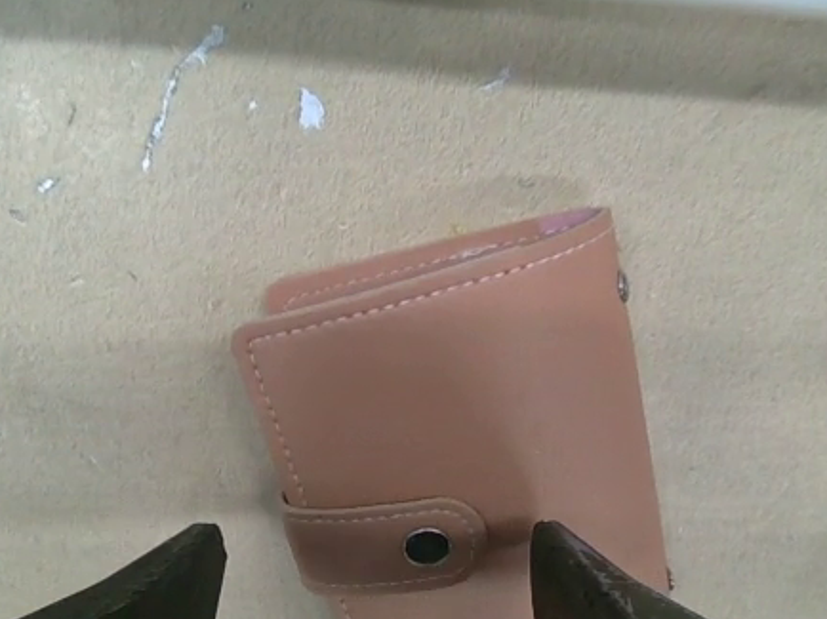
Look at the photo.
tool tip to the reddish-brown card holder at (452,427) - 2.7 cm
